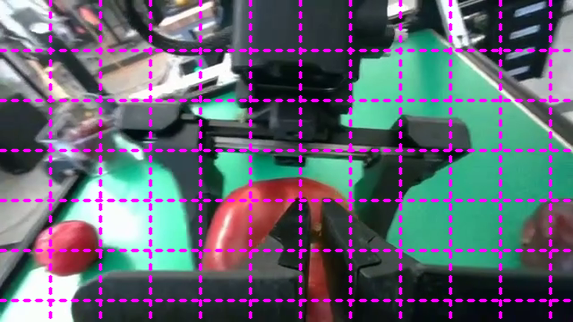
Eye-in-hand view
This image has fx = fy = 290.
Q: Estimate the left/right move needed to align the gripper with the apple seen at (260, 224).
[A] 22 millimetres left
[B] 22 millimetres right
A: [A]
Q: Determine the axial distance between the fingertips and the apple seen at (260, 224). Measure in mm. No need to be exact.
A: 13 millimetres.
